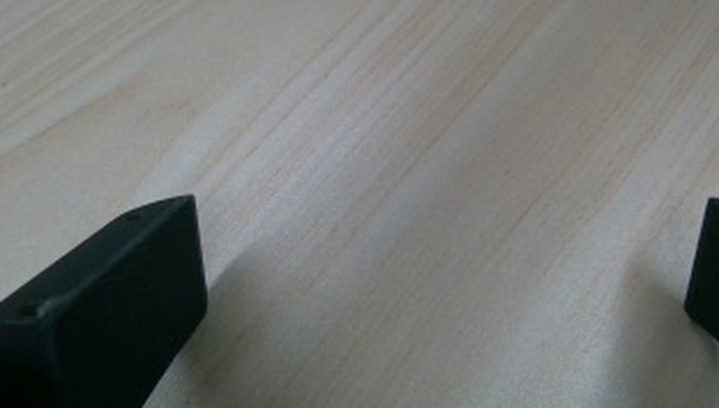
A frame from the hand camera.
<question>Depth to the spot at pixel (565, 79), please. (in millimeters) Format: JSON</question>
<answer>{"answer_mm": 119}</answer>
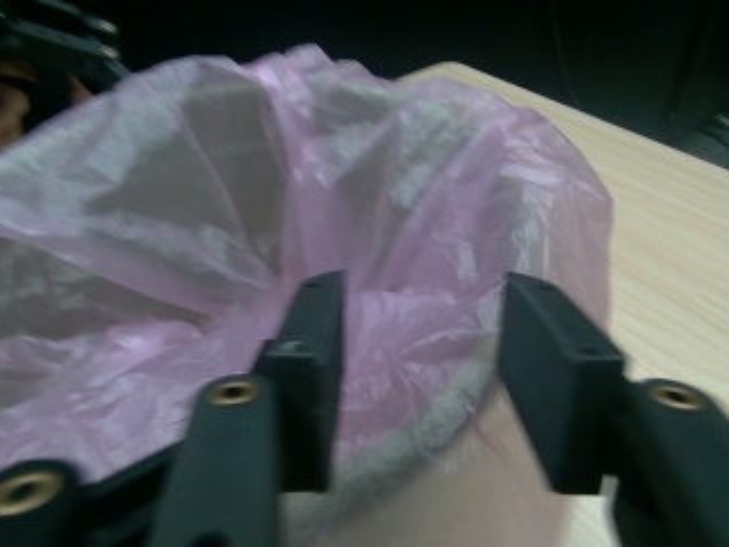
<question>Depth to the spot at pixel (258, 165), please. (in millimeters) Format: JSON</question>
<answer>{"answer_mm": 257}</answer>
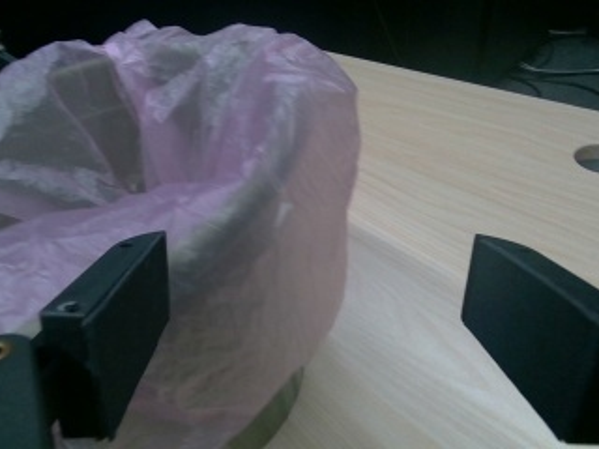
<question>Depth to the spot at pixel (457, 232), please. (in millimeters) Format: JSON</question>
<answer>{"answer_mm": 369}</answer>
